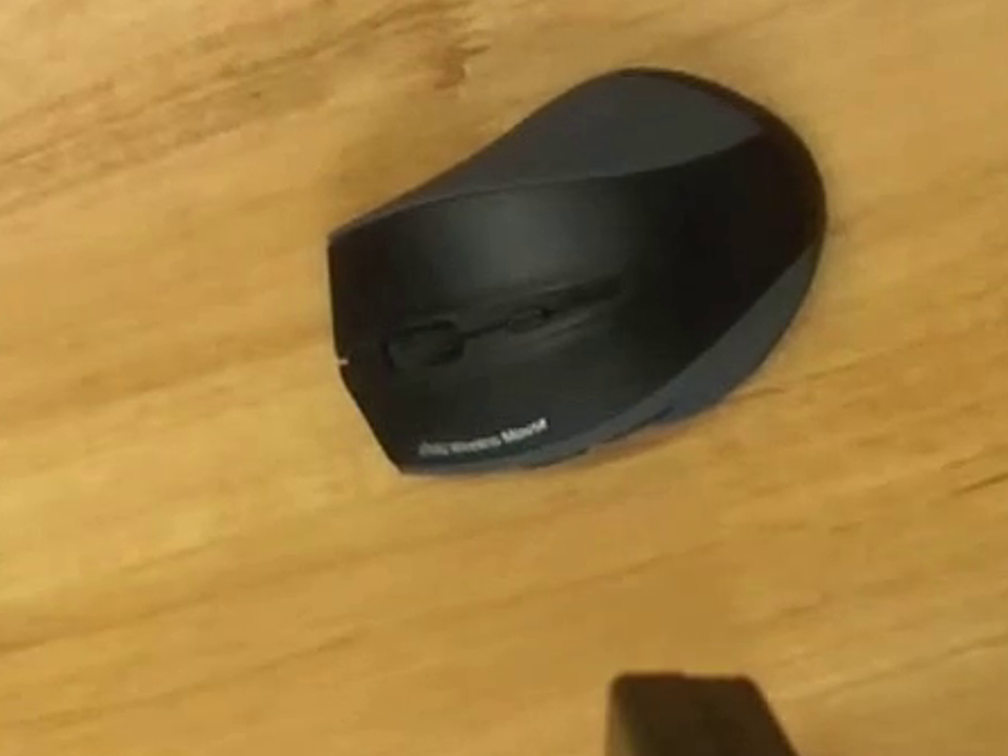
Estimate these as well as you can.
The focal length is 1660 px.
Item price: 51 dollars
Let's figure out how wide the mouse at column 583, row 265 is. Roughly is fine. 7 cm
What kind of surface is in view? It is a light brown wooden surface.
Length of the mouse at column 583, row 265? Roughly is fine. 10 cm
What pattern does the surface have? It has streaky grain lines running across it.
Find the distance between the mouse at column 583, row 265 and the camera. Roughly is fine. 32 cm
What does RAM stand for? RAM stands for random access memory.
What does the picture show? A black and grey wireless computer mouse lies on a wooden surface, with part of a dark object at the bottom edge.
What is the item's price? The item's price is 51 dollars.
